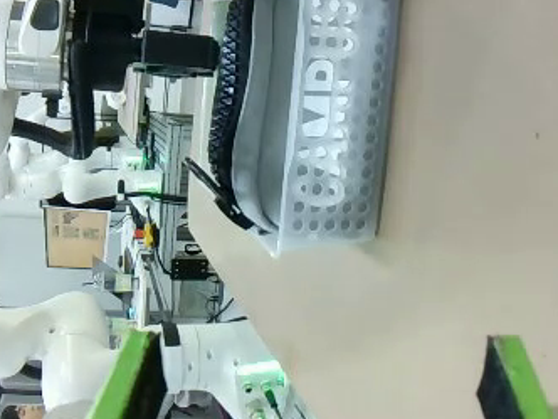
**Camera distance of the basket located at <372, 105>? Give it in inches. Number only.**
15.8

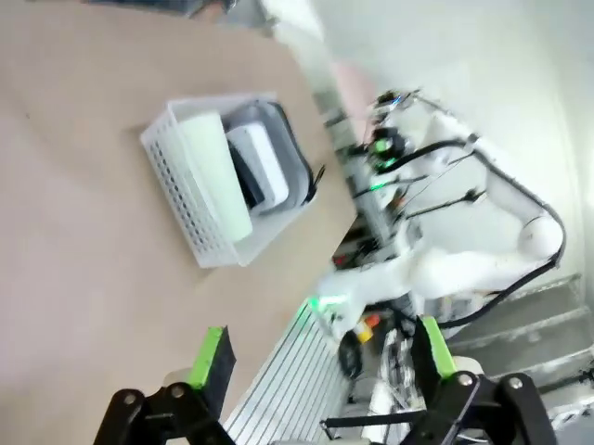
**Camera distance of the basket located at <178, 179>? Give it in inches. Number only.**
14.9

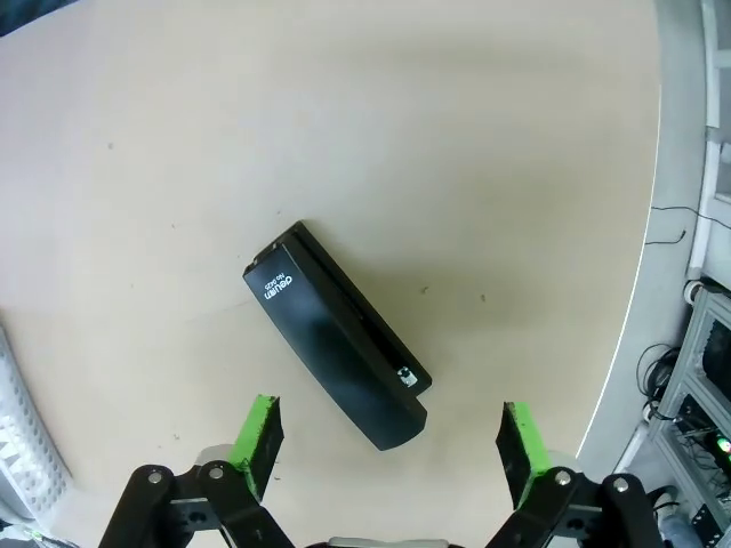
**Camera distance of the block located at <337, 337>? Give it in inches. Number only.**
7.0

